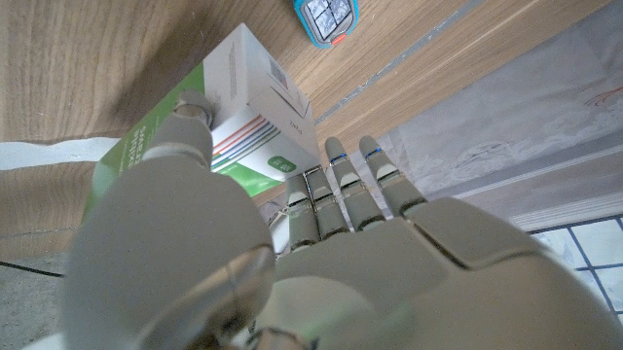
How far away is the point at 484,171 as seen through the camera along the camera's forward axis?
0.454 m

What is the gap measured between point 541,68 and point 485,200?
250 millimetres

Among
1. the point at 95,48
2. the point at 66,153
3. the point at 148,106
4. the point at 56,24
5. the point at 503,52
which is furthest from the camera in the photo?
the point at 503,52

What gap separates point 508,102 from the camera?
439mm

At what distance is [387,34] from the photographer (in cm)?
27.0

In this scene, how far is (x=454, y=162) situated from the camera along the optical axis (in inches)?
19.25

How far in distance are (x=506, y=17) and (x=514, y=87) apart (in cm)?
18.2

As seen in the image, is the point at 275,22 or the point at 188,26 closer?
the point at 188,26

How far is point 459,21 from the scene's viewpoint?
0.956 feet

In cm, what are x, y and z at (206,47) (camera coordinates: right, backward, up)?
(-9.7, -21.1, 12.0)

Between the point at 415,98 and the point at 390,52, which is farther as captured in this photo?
the point at 415,98

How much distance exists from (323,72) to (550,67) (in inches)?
17.80

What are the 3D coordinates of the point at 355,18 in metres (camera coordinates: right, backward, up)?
(0.047, -0.210, 0.144)

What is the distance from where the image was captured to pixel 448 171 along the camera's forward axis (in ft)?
1.623

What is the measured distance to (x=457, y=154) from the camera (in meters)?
0.487

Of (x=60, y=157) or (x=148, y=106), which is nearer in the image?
(x=148, y=106)

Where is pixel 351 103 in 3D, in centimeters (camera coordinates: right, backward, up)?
(8.1, -39.2, 12.9)

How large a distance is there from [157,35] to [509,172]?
59.4 cm

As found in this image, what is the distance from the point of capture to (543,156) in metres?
0.404

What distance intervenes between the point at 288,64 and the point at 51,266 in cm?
82.2

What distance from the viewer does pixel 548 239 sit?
0.394 m

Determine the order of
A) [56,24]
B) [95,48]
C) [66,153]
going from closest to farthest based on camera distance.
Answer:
[56,24] → [95,48] → [66,153]

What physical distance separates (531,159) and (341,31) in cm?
45.1
